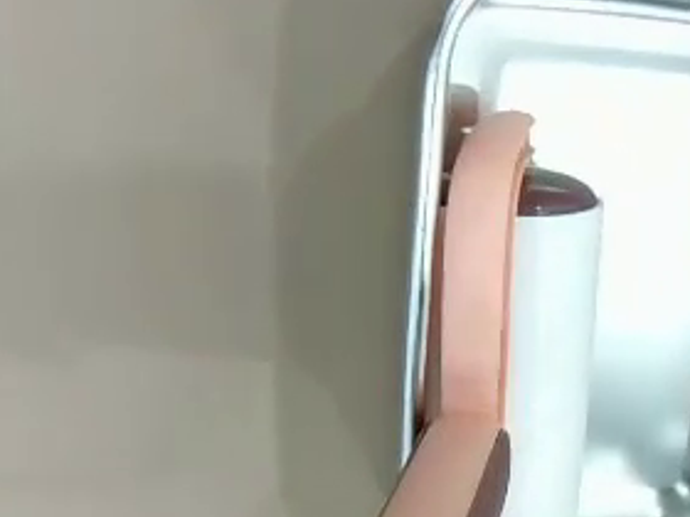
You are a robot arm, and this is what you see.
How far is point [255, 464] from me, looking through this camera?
It's 247 millimetres away.
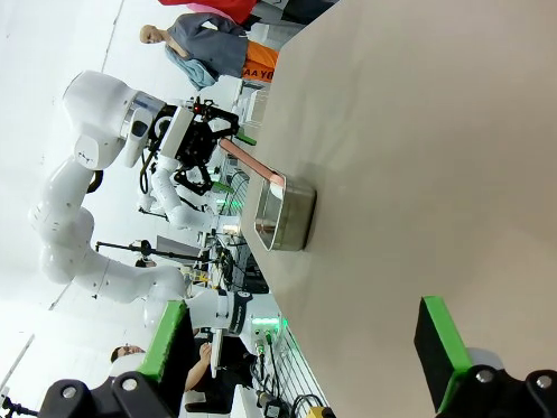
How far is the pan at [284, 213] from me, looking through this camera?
It's 623 millimetres away.
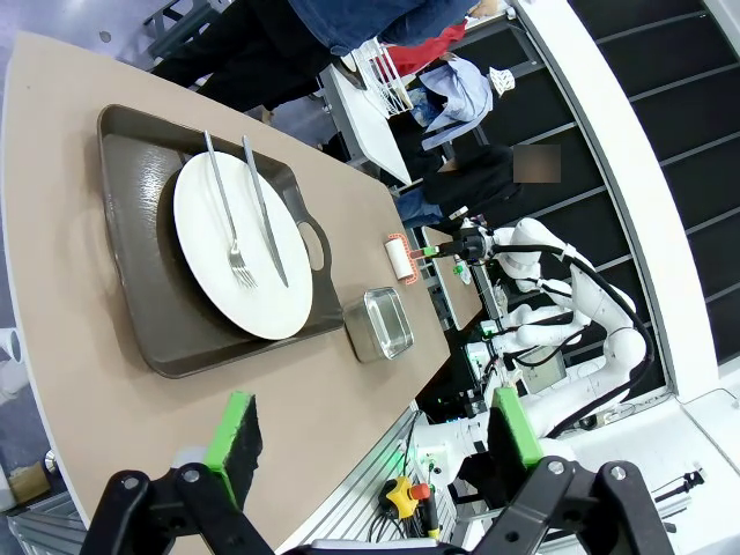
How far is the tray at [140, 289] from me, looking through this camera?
It's 356 millimetres away.
